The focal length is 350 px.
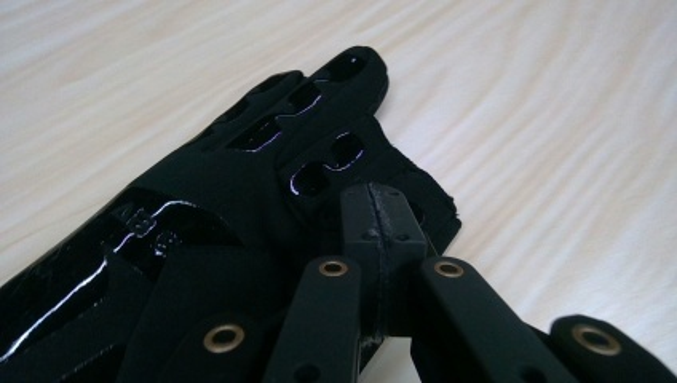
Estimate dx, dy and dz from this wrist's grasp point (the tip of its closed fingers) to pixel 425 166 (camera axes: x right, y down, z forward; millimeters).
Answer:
(25, -17, 24)

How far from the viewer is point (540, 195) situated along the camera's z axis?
0.132 metres

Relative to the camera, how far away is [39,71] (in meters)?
0.156

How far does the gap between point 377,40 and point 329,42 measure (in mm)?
24

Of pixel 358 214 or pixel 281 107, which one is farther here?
pixel 281 107

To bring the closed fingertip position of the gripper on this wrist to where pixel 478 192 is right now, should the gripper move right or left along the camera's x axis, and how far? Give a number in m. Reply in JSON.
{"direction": "right", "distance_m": 0.044}

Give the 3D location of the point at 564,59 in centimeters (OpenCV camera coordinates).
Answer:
(11.0, -6.5, 16.8)

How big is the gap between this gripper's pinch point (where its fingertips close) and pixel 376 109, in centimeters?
5.1

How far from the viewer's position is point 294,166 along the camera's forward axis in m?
0.108

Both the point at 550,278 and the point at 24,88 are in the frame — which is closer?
the point at 550,278

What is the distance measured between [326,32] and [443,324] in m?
0.154

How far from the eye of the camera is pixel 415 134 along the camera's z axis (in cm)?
14.4

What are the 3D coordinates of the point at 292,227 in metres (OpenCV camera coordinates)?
(-0.013, 0.010, 0.098)

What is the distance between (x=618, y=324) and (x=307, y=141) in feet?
0.384

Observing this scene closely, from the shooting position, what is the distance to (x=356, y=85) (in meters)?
0.133

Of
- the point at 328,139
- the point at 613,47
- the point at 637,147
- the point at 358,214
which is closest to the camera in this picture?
the point at 358,214

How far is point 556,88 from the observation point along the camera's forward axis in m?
0.159

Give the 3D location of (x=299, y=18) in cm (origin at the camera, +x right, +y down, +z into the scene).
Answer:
(-2.0, -8.9, 17.7)

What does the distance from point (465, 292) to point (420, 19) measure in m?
0.159

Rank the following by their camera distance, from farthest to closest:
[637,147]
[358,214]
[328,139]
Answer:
[637,147]
[328,139]
[358,214]

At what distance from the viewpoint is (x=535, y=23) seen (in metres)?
0.181

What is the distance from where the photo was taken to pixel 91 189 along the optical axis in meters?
0.129

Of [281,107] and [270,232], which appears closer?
[270,232]

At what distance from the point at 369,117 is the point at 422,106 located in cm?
3.7

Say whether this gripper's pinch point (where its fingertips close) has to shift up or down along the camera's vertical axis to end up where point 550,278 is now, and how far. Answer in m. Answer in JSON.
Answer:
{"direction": "down", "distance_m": 0.022}

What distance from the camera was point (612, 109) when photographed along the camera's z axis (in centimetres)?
15.4

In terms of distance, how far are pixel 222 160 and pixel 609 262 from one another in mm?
135
